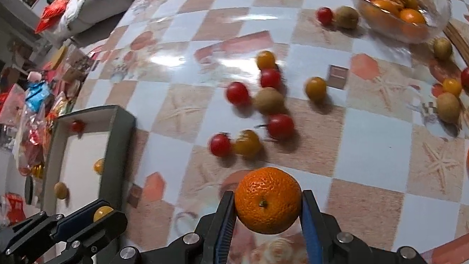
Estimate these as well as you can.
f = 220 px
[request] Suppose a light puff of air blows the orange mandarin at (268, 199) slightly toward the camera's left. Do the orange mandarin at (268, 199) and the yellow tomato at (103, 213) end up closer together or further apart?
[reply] closer together
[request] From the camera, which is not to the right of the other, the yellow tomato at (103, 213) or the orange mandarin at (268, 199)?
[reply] the yellow tomato
